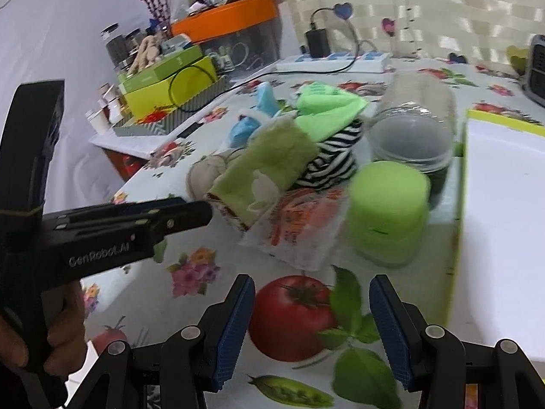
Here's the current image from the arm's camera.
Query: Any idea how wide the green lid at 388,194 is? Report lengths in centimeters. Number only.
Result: 4.8
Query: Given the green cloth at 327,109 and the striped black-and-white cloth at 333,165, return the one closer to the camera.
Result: striped black-and-white cloth
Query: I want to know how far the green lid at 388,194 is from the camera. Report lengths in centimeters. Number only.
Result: 15.5
